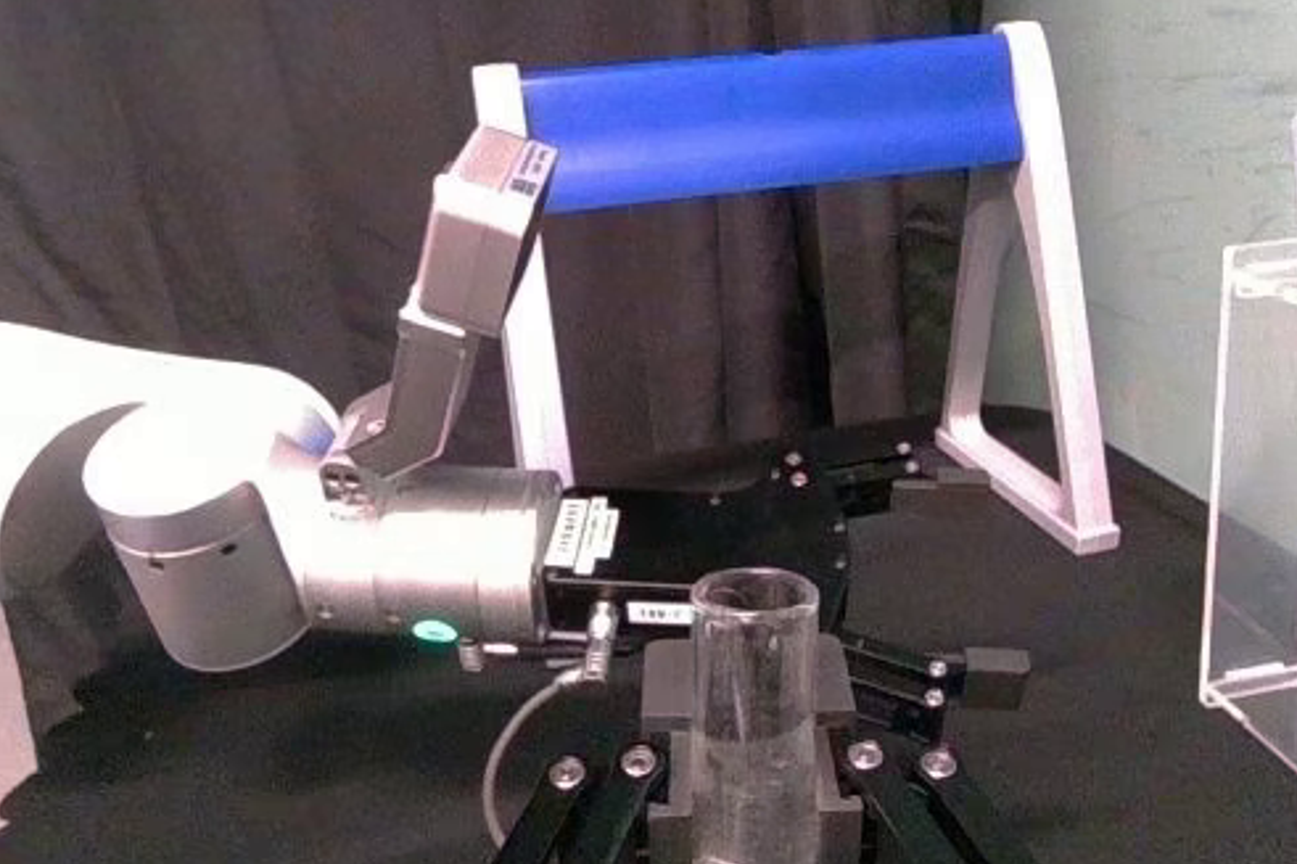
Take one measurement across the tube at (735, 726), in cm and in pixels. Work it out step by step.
Real span: about 1.8 cm
Edge pixels: (690, 726), (817, 726)
Apparent span = 817 - 690 = 127 px
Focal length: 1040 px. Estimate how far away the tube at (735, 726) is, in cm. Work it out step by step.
Depth = focal length * real span / apparent span = 1040 * 1.8 / 127 = 14.7 cm
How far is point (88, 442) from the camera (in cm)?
37.0
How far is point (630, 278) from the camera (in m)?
1.076
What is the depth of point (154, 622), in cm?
34.7
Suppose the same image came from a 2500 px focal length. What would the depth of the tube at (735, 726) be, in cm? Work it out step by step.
Depth = focal length * real span / apparent span = 2500 * 1.8 / 127 = 35.4 cm
